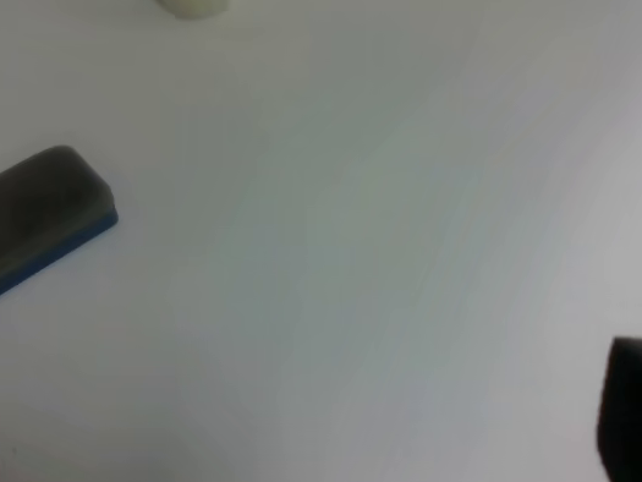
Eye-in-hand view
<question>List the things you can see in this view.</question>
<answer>Pale surface, dark block with blue edge, small pale object, black shape</answer>
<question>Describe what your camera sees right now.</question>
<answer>The view is mostly a plain, pale whitish surface. A dark block with a blue lower edge sticks in from the left, and part of a small pale object shows at the top. A black shape, possibly part of the gripper, is at the lower right edge.</answer>
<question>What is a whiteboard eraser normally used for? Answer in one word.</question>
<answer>Erasing</answer>
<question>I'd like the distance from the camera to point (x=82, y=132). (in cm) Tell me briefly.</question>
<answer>Maybe 28.0 centimetres.</answer>
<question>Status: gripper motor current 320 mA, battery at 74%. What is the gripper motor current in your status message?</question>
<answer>The gripper motor current is 320 mA.</answer>
